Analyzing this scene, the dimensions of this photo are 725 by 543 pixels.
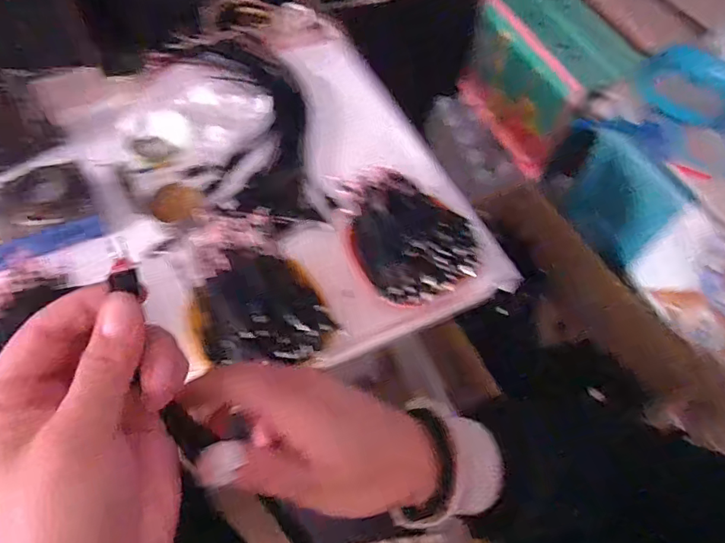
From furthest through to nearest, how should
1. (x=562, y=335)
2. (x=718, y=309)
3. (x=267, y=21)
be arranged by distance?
(x=562, y=335) > (x=267, y=21) > (x=718, y=309)

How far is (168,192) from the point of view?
56.8 centimetres

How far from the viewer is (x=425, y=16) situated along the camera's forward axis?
41.19 inches

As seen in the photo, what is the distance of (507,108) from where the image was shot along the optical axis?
97.8 centimetres

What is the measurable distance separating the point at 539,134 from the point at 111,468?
3.055ft

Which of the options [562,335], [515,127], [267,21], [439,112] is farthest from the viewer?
[439,112]

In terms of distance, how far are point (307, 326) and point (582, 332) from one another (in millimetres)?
595

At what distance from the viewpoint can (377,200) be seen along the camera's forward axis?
53.0 cm

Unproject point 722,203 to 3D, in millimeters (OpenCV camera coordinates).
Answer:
(458, -88, 600)

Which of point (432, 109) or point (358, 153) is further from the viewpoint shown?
point (432, 109)

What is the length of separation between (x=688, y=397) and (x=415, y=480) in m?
0.653

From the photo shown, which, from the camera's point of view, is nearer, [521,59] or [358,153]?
[358,153]

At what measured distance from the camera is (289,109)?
0.678m

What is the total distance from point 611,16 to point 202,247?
2.781 ft

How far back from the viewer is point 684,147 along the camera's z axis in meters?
0.640

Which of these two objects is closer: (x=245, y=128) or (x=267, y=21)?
(x=245, y=128)

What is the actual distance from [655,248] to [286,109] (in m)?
0.564

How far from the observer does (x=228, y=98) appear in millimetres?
663

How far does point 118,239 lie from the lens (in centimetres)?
55.3

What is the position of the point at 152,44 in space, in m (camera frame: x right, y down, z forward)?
(-0.326, -0.352, 0.728)

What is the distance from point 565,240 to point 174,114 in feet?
2.161

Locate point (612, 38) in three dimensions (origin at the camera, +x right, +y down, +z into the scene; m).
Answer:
(0.454, -0.424, 0.853)

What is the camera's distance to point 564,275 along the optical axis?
2.775ft
